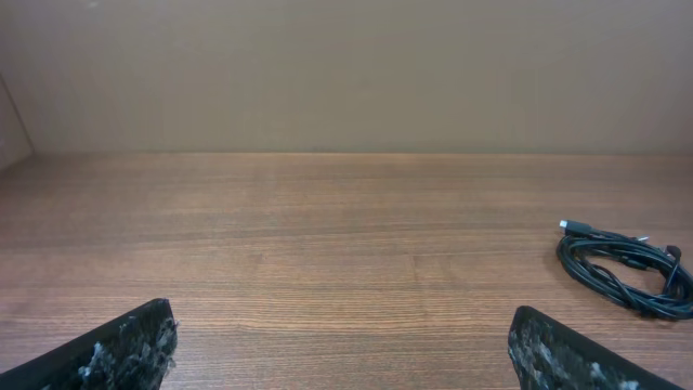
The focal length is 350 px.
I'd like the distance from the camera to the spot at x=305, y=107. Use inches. 23.5 inches.
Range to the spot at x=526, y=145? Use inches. 24.9 inches.
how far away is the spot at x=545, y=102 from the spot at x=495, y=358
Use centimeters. 48.2 centimeters.
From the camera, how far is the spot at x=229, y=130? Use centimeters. 61.7 centimeters.
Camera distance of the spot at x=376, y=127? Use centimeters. 61.5 centimeters.
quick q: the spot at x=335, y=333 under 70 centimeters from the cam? Yes.
